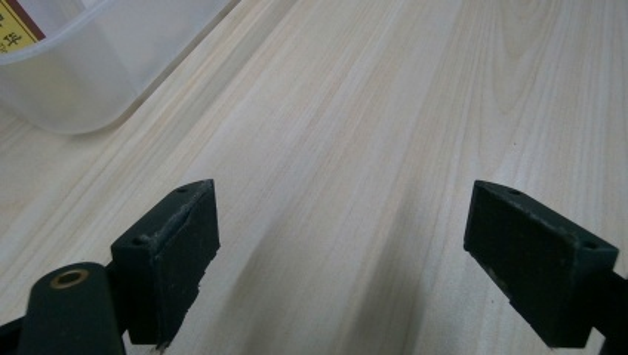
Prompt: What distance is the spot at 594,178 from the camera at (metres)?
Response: 0.141 meters

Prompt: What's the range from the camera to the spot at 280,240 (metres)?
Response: 0.125 meters

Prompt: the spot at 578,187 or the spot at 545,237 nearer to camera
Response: The spot at 545,237

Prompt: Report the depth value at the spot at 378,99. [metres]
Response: 0.159 meters

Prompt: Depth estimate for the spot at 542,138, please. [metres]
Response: 0.151 meters

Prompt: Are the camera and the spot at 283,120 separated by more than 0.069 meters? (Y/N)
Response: Y

